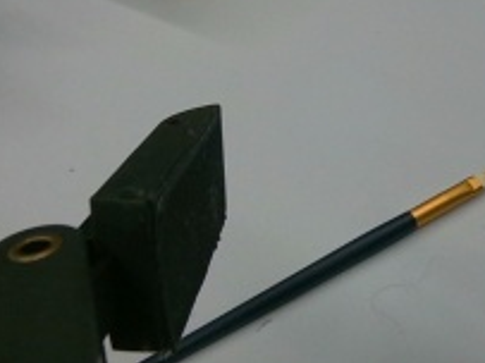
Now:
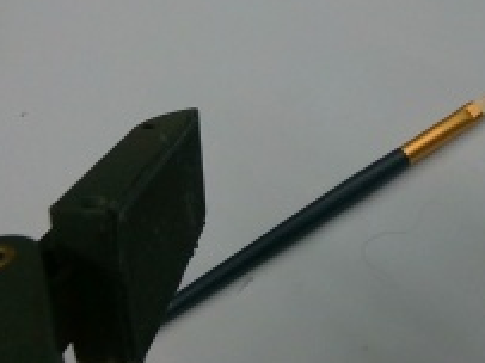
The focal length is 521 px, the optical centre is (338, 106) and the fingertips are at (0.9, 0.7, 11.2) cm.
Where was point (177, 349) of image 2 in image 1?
out of view
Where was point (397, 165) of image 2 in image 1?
[406, 226]
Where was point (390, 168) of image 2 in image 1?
[400, 228]
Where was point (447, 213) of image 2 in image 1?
[451, 271]
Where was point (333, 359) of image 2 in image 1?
out of view
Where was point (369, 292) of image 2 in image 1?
[377, 337]
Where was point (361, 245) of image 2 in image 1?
[371, 295]
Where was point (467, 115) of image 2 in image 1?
[468, 187]
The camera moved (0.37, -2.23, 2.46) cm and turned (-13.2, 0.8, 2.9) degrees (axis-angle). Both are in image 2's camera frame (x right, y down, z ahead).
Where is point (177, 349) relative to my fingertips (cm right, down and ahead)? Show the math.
Same point in image 1: out of view, so can't triangulate
Estimated depth ≈ 15.3 cm
Right of the camera = (x - centre x) · depth / focal length = (177 - 338) · 15.3 / 521 = -4.7 cm
Down from the camera = (y - centre y) · depth / focal length = (349 - 106) · 15.3 / 521 = 7.1 cm
From the fingertips = (right, down, depth) - fingertips = (-4.7, 7.1, 15.3) - (0.9, 0.7, 11.2) = (-5.6, 6.4, 4.1) cm
Would closing now pinch that exact spot? no
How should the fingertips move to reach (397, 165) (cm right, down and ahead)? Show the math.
Same point in image 1: (406, 226)
Lens distortion: small
Without the rotation = (406, 226) rotated by (13.2, -0.8, -2.9) degrees = (400, 101)
Parallax in y = 101 - 165 = -64 px
Pixels from centre = 101 - 106 = -5 px
Depth = (focal length · move down - pixels from centre · move ahead) / parallax = (521 · (-2.23) - (-5) · 2.46) / (-64) = (-1161.83 - (-12.3)) / (-64) = -1149.53 / (-64) = 18.0 cm
Right of the camera = (x - centre x) · depth / focal length = (397 - 338) · 18.0 / 521 = 2.0 cm
Down from the camera = (y - centre y) · depth / focal length = (165 - 106) · 18.0 / 521 = 2.0 cm
From the fingertips = (right, down, depth) - fingertips = (2.0, 2.0, 18.0) - (0.9, 0.7, 11.2) = (1.1, 1.3, 6.8) cm
Would closing now pinch that exact spot? no
